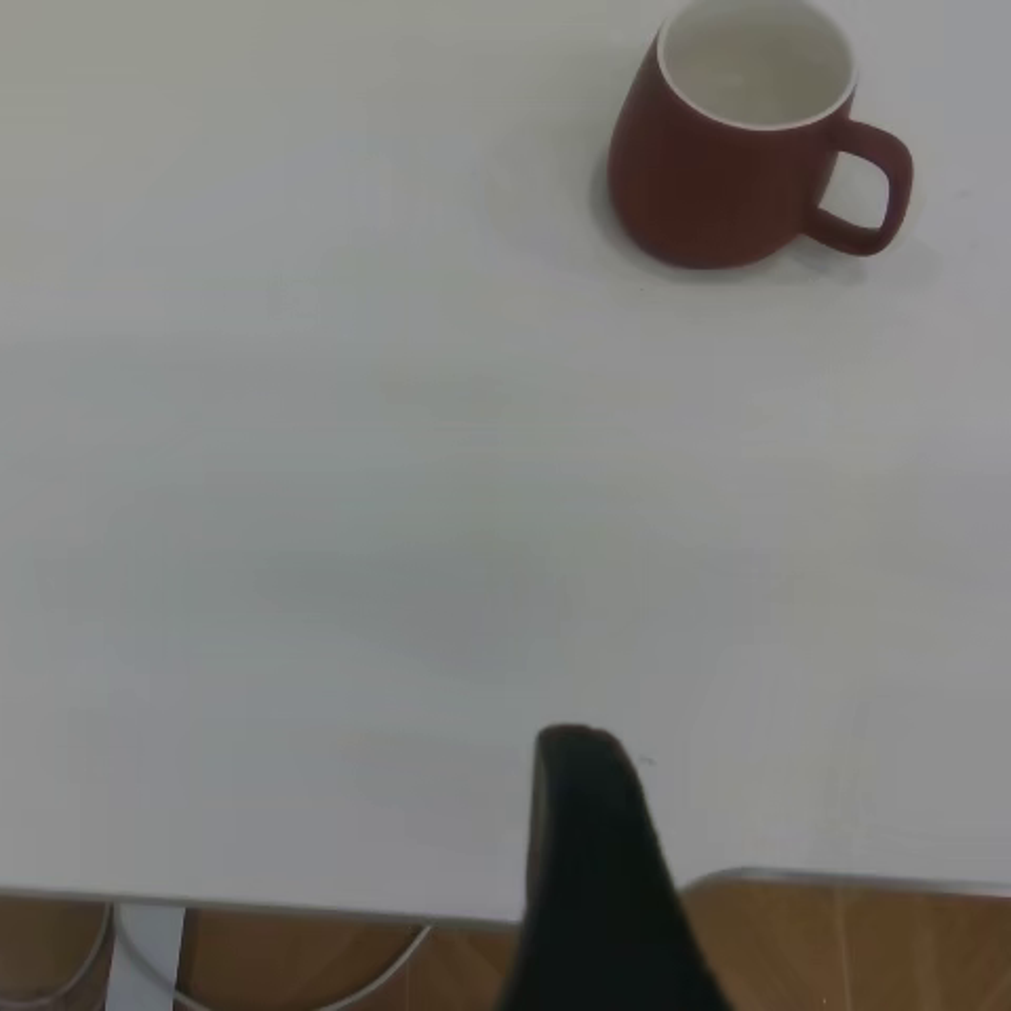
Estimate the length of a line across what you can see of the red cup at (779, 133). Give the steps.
Real size ≈ 11.1 cm
Edges: (613, 133), (887, 133)
Apparent size = 887 - 613 = 274 px
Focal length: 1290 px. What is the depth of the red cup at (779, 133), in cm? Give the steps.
Depth = focal length · real size / apparent size = 1290 · 11.1 / 274 = 52.3 cm
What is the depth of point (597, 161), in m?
0.61
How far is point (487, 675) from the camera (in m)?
0.50
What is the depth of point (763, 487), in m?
0.53
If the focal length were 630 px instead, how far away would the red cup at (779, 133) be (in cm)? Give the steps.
Depth = focal length · real size / apparent size = 630 · 11.1 / 274 = 25.5 cm
